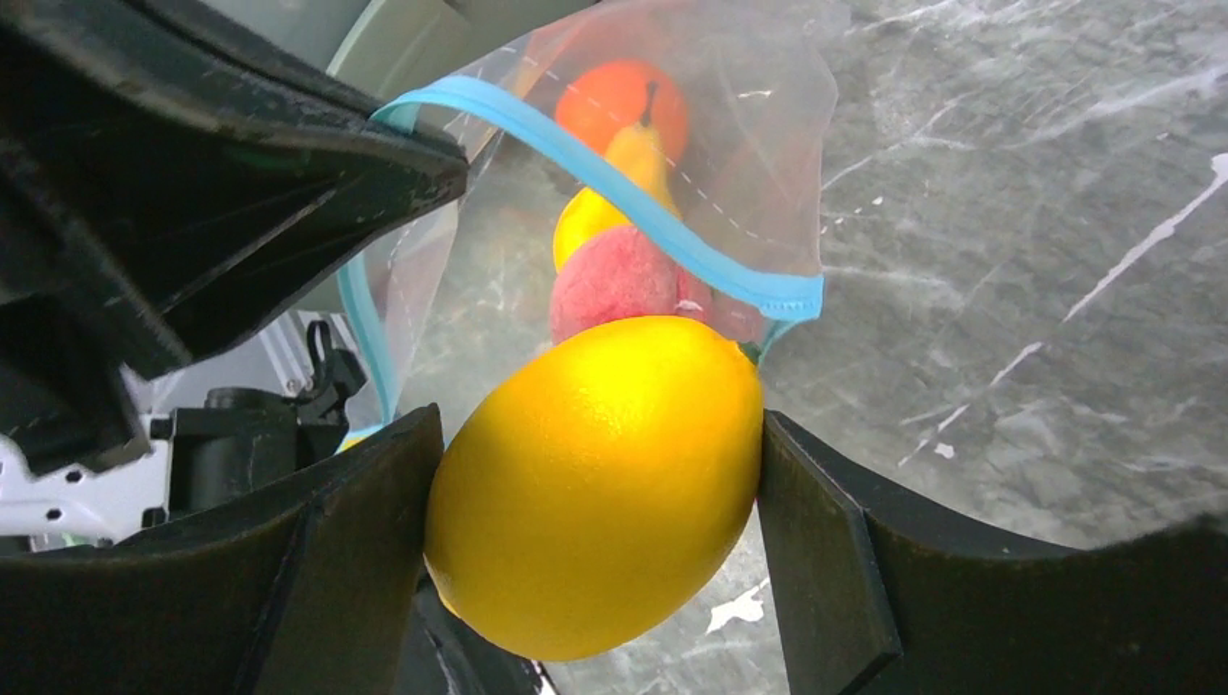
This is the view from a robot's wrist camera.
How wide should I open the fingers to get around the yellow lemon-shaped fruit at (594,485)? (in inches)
3.1 in
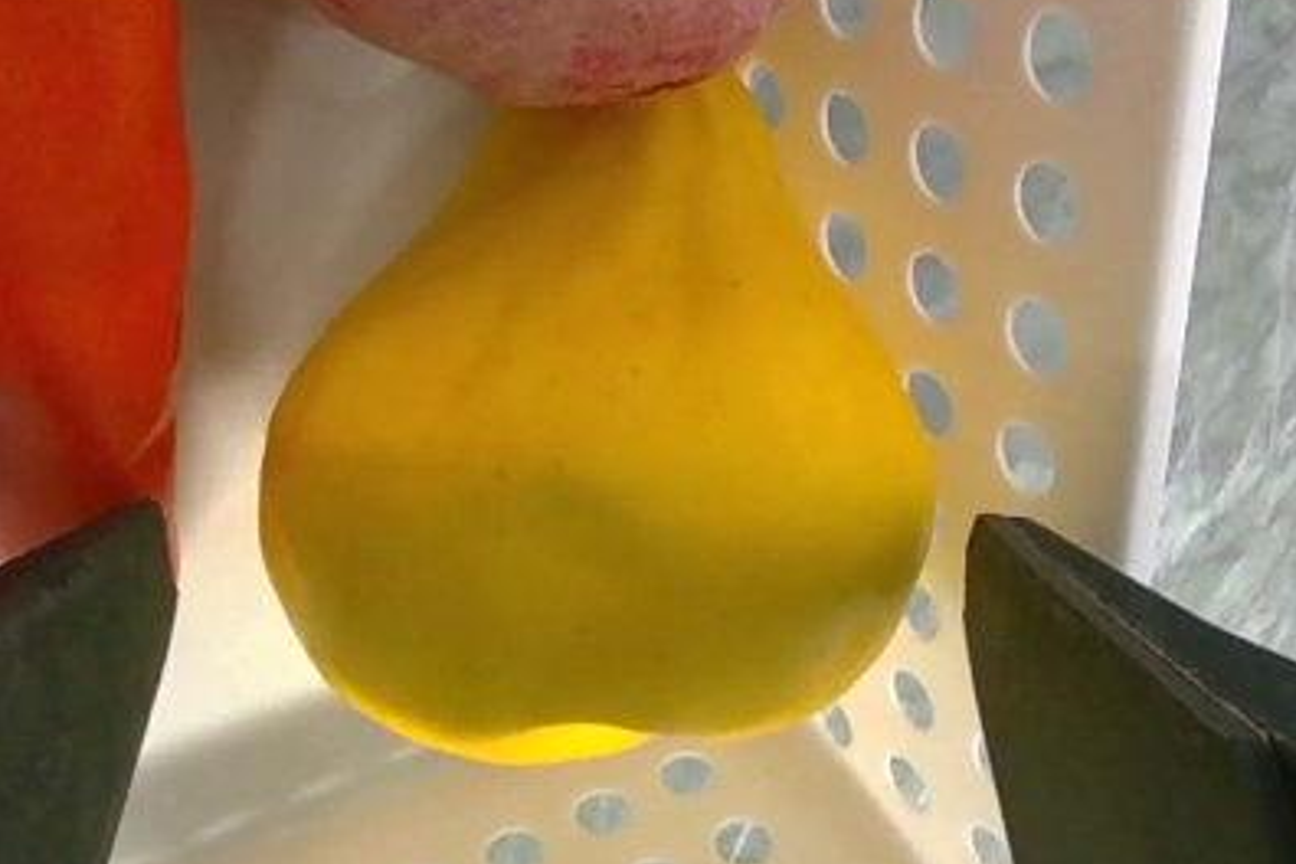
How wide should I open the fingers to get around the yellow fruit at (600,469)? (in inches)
2.6 in
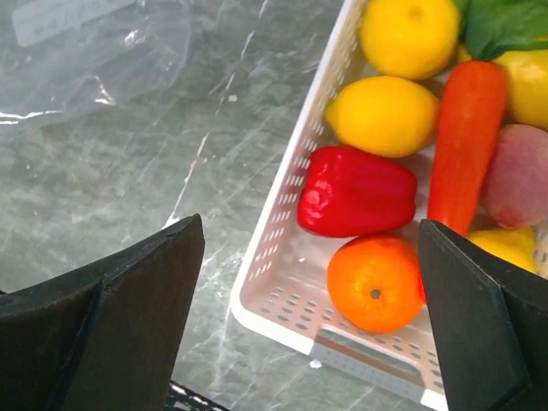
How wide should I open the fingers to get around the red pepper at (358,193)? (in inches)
3.2 in
